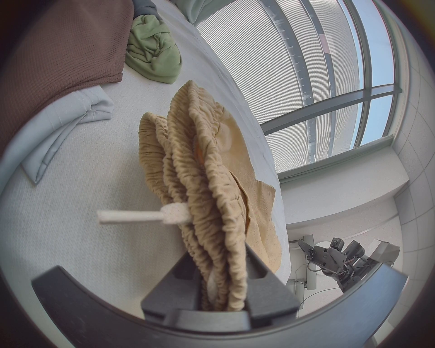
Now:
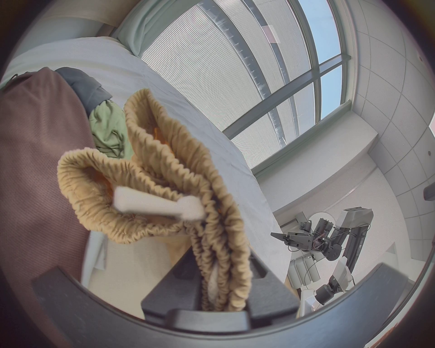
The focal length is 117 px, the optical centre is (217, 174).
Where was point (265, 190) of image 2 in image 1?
[284, 199]
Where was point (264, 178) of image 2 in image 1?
[286, 187]
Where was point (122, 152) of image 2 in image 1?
[155, 59]
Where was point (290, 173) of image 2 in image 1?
[314, 190]
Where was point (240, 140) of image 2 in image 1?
[275, 139]
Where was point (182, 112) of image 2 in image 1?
[228, 83]
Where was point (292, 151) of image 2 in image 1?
[323, 168]
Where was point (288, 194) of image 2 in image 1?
[305, 211]
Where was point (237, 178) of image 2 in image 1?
[266, 171]
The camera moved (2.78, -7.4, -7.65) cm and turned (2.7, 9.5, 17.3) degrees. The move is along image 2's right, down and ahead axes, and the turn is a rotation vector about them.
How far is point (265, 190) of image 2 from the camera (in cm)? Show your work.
Match in image 1: (284, 199)
Lens distortion: too large to triangulate
Depth: about 204.6 cm
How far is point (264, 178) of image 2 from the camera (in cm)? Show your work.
Match in image 1: (286, 187)
Lens distortion: too large to triangulate
Depth: about 211.8 cm
